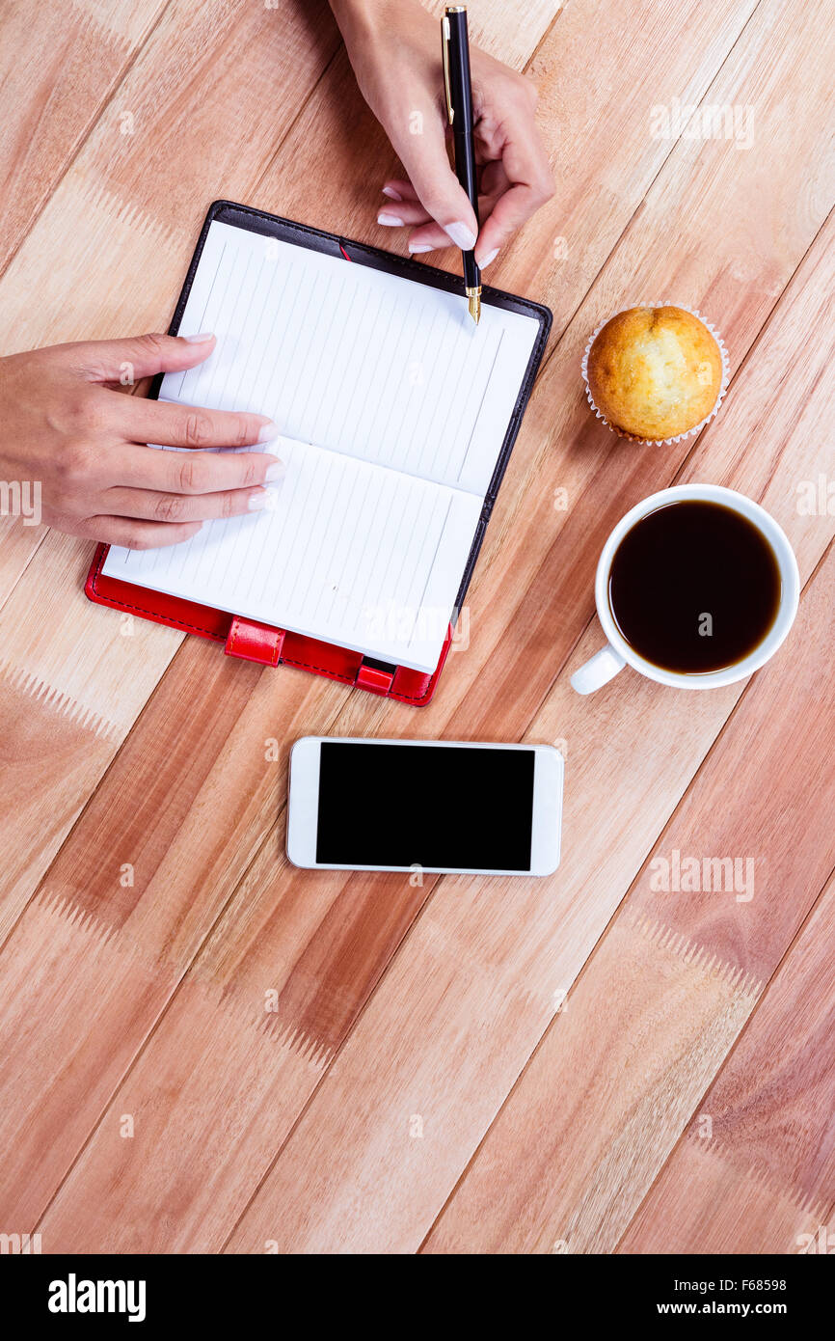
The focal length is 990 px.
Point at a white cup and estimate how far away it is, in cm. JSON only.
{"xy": [673, 677], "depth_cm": 46.5}
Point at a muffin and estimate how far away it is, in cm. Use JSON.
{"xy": [655, 371], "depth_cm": 44.3}
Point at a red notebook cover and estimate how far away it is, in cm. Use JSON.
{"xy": [282, 639], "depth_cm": 49.3}
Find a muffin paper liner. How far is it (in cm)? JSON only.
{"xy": [696, 425], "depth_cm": 47.7}
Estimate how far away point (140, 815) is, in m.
0.52
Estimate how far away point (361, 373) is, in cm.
48.9
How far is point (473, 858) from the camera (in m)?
0.51
